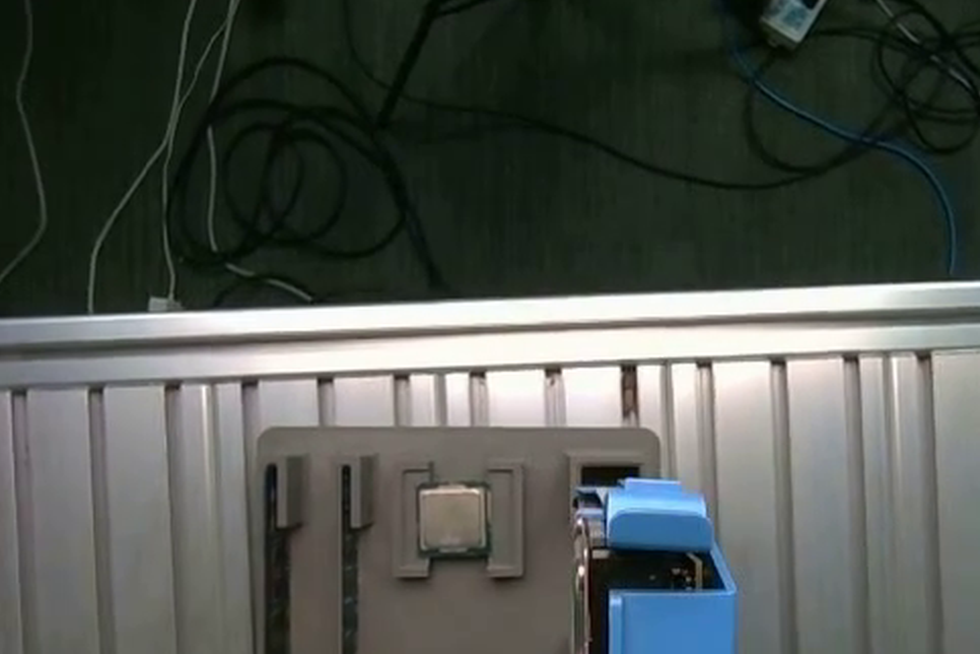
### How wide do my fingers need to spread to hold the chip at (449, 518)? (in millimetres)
34 mm

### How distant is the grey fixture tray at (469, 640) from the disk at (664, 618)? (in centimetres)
31.4 cm

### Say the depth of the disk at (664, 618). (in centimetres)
11.8 cm

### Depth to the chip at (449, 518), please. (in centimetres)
40.1 cm

